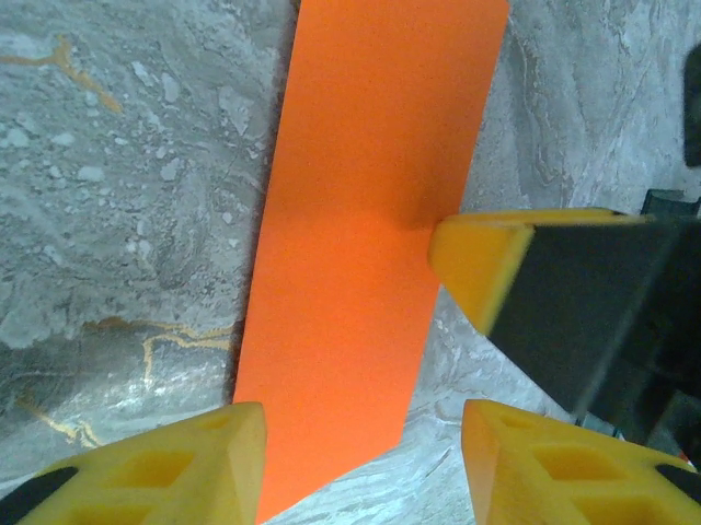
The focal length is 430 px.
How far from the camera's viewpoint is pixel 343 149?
0.417 feet

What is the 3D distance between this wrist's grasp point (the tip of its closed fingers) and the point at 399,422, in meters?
0.113

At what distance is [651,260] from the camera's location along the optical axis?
0.357 feet

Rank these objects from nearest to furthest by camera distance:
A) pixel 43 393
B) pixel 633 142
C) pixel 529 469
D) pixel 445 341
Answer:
pixel 529 469
pixel 43 393
pixel 445 341
pixel 633 142

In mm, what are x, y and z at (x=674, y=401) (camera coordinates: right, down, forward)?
(85, 37, 114)

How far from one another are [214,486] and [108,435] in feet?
0.179

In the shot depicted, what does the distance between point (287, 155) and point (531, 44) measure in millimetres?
137

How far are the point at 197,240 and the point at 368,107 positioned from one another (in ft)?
0.210

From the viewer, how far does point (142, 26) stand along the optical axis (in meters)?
0.083

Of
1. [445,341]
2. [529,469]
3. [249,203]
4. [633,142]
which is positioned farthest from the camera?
[633,142]

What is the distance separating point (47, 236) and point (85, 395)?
0.123 ft

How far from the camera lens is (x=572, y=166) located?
0.849ft

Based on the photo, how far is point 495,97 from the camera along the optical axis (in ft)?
0.585

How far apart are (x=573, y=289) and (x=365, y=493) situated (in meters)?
0.138

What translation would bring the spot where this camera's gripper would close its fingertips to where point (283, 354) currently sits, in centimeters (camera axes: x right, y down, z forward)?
(-2.4, -0.6, 4.1)

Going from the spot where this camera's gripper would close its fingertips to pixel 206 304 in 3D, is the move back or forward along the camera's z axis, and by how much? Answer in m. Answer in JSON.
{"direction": "forward", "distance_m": 0.018}

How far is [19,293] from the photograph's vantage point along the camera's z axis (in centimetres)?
8.1

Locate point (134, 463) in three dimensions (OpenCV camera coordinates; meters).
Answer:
(-0.036, 0.032, 0.068)

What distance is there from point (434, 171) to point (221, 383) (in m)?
0.104

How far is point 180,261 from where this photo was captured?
102mm

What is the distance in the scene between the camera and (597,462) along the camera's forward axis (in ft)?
0.220

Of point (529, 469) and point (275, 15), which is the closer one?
point (529, 469)

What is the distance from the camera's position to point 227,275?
112 mm

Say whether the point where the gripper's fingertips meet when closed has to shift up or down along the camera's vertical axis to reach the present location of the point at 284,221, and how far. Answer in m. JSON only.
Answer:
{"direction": "up", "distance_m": 0.047}

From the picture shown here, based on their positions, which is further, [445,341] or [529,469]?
[445,341]

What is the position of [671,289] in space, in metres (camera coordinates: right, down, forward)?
(0.083, 0.007, 0.111)

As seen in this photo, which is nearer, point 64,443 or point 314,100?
point 64,443
